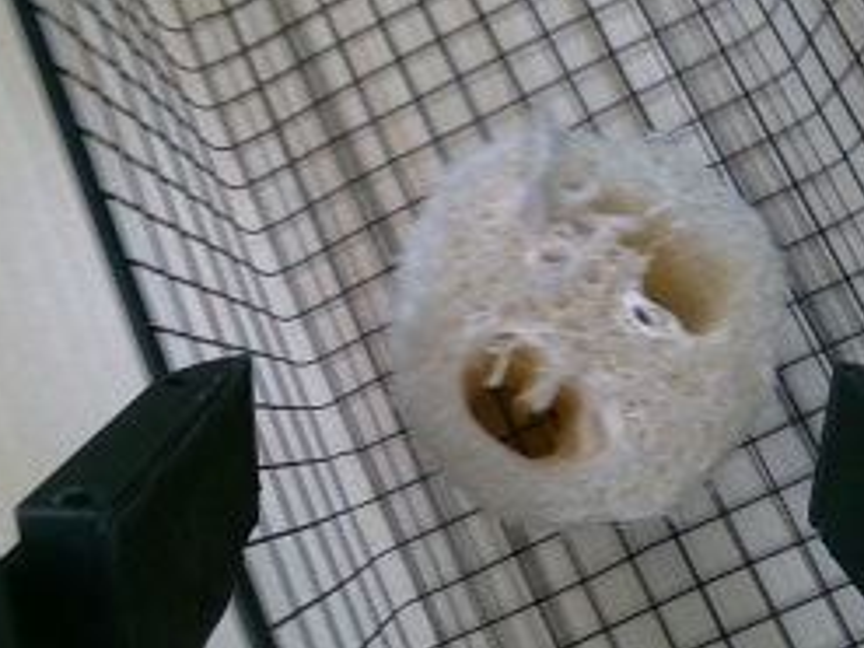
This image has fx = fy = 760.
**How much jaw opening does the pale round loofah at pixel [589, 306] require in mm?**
58 millimeters

